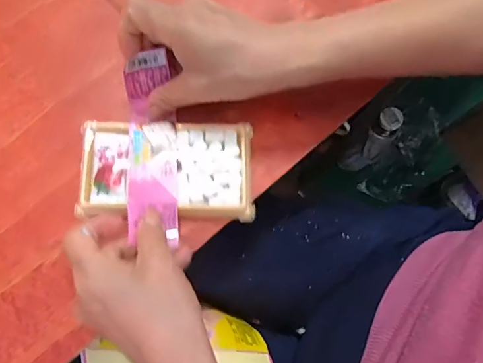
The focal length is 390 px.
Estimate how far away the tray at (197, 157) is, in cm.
31.0
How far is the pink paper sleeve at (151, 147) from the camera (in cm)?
30.7
